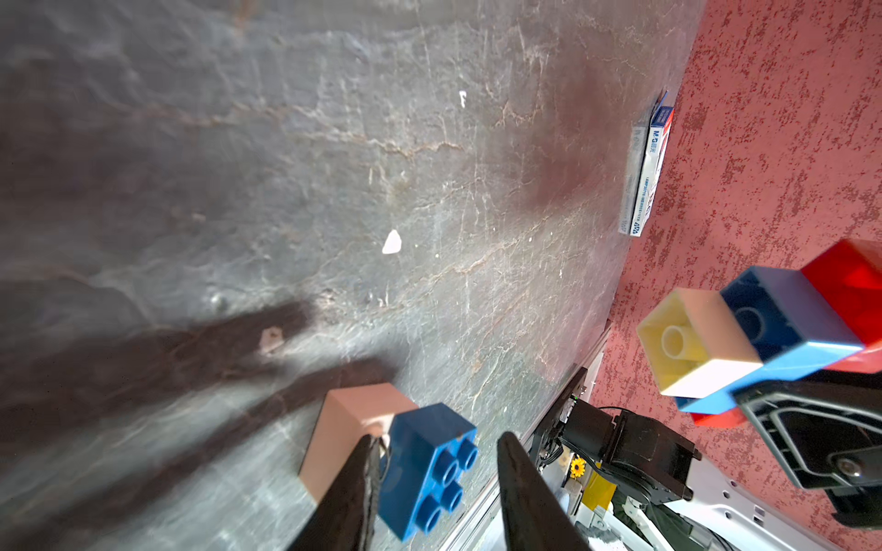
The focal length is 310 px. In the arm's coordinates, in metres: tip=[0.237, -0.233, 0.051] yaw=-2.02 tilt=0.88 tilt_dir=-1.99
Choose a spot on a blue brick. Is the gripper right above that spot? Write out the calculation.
Blue brick: pixel (430, 469)
Going straight down, the gripper lands at: (385, 406)
Offset right in the picture ≈ 0.000 m
Offset up in the picture ≈ -0.011 m
Picture right, in the arm's axes = (cos(yaw), sin(yaw)) = (cos(-2.02), sin(-2.02)) = (-0.434, -0.901)
Picture up, in the arm's axes = (-sin(yaw), cos(yaw)) = (0.901, -0.434)
Move = offset right × picture right + offset up × picture up = 0.000 × (-0.434, -0.901) + (-0.011) × (0.901, -0.434) = (-0.010, 0.005) m
Target = tip + move = (0.237, -0.233) + (-0.010, 0.005) = (0.227, -0.228) m
Distance to move = √((-0.010)² + 0.005²) = 0.011 m
Lined up (within 0.02 m)? 0.011 < 0.02, so yes
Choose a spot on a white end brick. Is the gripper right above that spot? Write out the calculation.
White end brick: pixel (692, 348)
Going straight down, the gripper lands at: (385, 406)
Offset right in the picture ≈ 0.090 m
Offset up in the picture ≈ 0.010 m
Picture right, in the arm's axes = (cos(yaw), sin(yaw)) = (cos(-2.02), sin(-2.02)) = (-0.434, -0.901)
Picture up, in the arm's axes = (-sin(yaw), cos(yaw)) = (0.901, -0.434)
Move = offset right × picture right + offset up × picture up = 0.090 × (-0.434, -0.901) + 0.010 × (0.901, -0.434) = (-0.030, -0.085) m
Target = tip + move = (0.237, -0.233) + (-0.030, -0.085) = (0.207, -0.318) m
Distance to move = √((-0.030)² + (-0.085)²) = 0.090 m
Lined up (within 0.02 m)? 0.090 ≥ 0.02, so no
